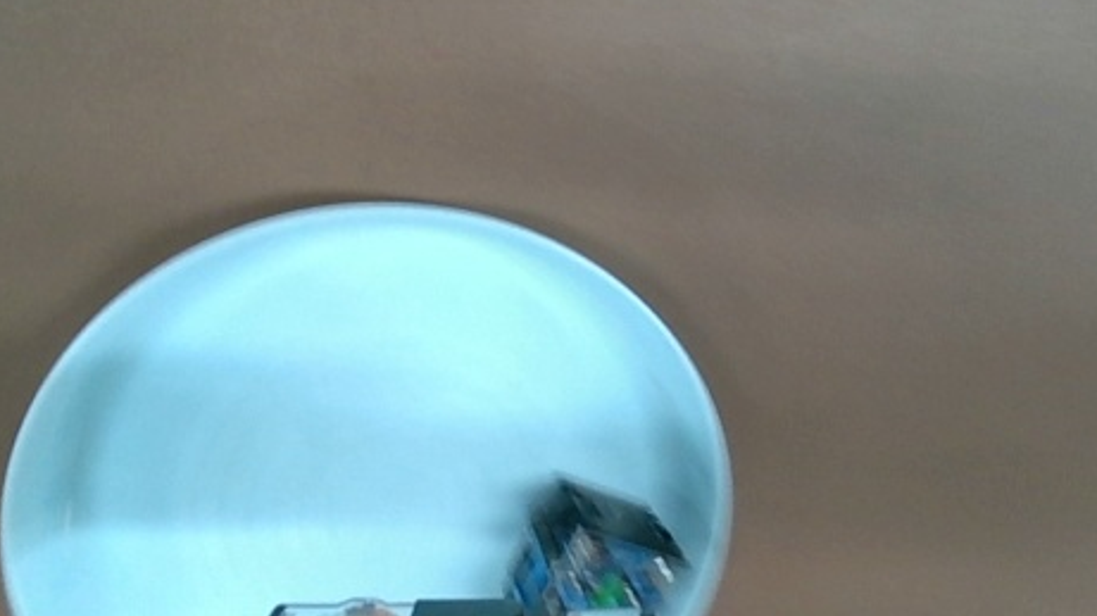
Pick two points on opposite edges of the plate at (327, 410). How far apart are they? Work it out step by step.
Actual span ≈ 17.2 cm
Edges: (1, 515), (699, 379)
Span in the image = √((699 - 1)² + (515 - 379)²) = 711 px
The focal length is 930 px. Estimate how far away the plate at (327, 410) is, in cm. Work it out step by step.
Depth = focal length · actual span / span in the image = 930 · 17.2 / 711 = 22.5 cm
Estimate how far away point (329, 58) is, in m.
0.207
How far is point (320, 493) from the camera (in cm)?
24.6
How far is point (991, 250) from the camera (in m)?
0.255
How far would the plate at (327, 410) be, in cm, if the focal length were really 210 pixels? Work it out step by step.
Depth = focal length · actual span / span in the image = 210 · 17.2 / 711 = 5.1 cm
